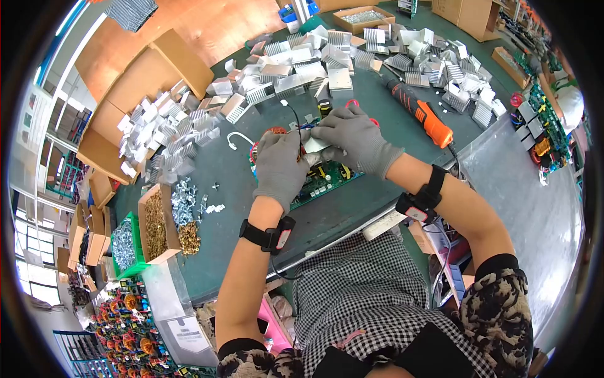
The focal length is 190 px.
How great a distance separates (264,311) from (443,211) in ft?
2.609

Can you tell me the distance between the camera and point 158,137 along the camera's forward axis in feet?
1.669

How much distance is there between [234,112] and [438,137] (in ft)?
1.553

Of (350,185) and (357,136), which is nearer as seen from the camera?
(357,136)

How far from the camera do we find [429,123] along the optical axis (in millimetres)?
329

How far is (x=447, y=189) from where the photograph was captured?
21.7 cm

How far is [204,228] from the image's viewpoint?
42.3 centimetres

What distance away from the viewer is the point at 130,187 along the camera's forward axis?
22.63 inches

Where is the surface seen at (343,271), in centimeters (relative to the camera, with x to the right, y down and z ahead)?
(11.0, 21.1, 49.8)

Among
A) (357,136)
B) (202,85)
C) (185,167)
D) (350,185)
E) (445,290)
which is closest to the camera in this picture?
(357,136)

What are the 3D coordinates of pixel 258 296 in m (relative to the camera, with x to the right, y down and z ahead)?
(-0.068, 0.153, 0.256)

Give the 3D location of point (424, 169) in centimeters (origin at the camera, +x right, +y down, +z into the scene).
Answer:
(17.7, -3.7, 24.2)

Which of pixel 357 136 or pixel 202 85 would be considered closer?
pixel 357 136

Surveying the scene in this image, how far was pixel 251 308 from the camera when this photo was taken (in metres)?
0.241

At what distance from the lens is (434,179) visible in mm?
229

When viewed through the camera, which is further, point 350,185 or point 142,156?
point 142,156

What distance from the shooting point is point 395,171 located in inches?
10.00

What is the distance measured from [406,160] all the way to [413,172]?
2.1cm

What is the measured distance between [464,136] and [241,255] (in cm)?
54.9

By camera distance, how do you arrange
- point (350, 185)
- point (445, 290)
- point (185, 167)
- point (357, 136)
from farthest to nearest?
point (445, 290)
point (185, 167)
point (350, 185)
point (357, 136)

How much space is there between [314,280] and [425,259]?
2.681 ft

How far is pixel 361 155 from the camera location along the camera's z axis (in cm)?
26.4

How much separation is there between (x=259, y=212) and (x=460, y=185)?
0.295 metres
